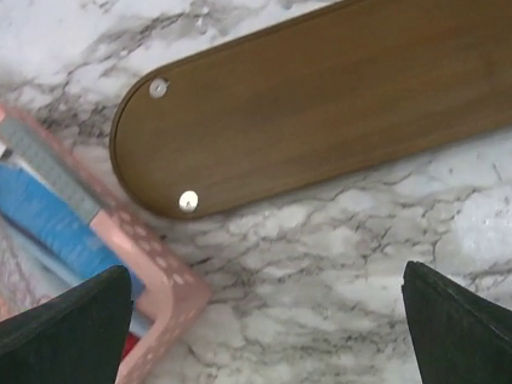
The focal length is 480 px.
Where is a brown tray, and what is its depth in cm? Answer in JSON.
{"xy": [493, 40], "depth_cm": 26.1}
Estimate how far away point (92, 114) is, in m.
0.340
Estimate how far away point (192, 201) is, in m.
0.290
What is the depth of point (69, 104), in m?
0.344
